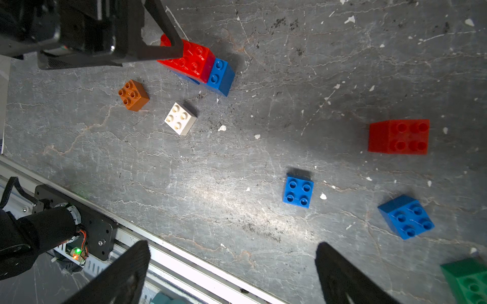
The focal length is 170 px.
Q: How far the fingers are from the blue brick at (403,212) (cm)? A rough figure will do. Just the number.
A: 20
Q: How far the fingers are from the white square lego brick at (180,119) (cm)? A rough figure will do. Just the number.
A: 19
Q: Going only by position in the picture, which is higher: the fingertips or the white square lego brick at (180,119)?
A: the white square lego brick at (180,119)
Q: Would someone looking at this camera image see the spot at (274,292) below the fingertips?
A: yes
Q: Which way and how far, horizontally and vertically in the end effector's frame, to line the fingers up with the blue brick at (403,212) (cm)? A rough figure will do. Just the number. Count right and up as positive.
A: 18, -5
